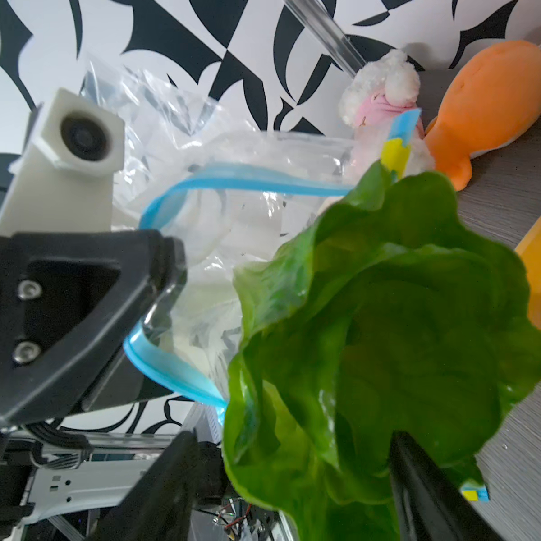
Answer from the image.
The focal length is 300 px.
Prompt: From the gripper's perspective, how far above or below its aim is the orange plush toy at 488,98 in meters? Leave out the unit. Count up as positive.
Response: +0.099

Prompt: How far ahead of the fingertips is the orange plush toy at 488,98, measured along the gripper's pointing direction in meters? Leave out the unit.
Response: 0.319

Prompt: Identify whether the orange plush toy at 488,98 is left or right of the gripper in the image.
Response: right

